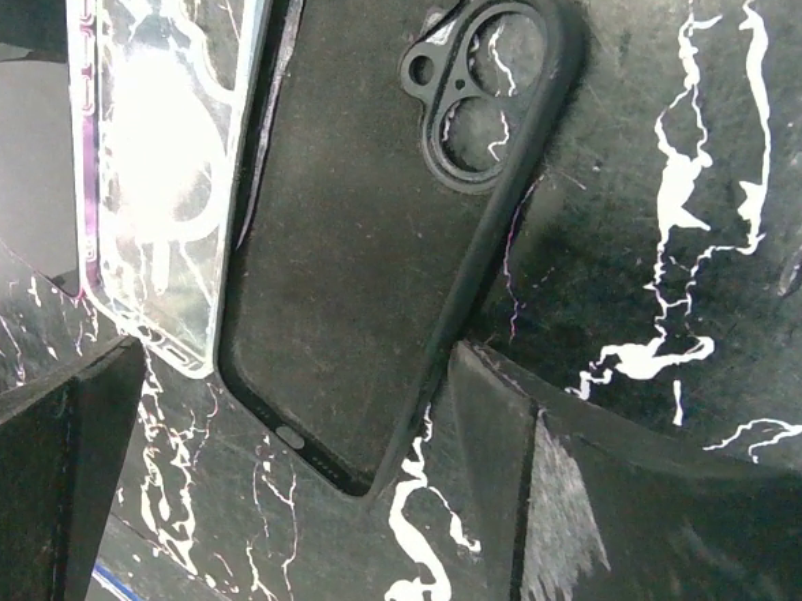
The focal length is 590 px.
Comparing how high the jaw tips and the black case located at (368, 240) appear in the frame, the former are lower.
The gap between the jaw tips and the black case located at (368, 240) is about 3.7 cm.
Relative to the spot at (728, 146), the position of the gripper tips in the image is lower.
